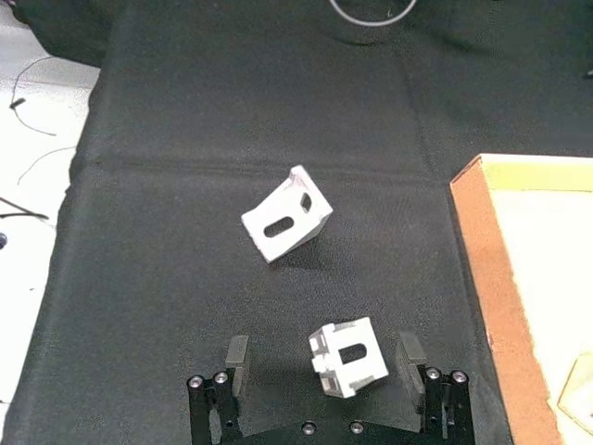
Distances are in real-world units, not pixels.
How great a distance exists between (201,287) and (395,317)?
4.86 inches

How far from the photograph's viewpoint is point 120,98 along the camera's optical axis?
0.26m

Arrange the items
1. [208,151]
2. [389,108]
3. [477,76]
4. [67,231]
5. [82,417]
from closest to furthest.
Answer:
[82,417], [67,231], [208,151], [389,108], [477,76]

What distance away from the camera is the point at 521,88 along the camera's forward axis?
1.124 feet

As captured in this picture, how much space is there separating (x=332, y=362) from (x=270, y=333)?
51mm

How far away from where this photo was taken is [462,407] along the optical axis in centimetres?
12.4

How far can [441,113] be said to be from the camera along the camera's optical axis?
0.31 m

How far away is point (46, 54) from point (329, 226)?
1.13 m

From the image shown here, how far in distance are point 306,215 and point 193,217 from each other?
7.4 cm

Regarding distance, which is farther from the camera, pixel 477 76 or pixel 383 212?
pixel 477 76

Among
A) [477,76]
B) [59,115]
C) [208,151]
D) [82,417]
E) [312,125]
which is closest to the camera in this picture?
[82,417]

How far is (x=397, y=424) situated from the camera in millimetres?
209

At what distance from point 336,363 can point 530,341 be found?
115 mm

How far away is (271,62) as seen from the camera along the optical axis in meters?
0.30

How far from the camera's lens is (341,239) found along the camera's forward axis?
249mm

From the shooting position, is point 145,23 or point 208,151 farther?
point 145,23

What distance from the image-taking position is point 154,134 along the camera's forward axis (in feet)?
0.84

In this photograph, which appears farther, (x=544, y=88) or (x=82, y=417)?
(x=544, y=88)

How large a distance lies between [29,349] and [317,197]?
17.7 centimetres

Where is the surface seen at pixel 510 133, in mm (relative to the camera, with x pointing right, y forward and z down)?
(189, 318, -79)

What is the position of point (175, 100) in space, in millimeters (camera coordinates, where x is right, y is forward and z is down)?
(-89, 270, -91)

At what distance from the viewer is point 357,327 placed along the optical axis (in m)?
0.22

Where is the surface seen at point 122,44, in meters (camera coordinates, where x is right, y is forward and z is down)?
(-0.135, 0.282, -0.139)
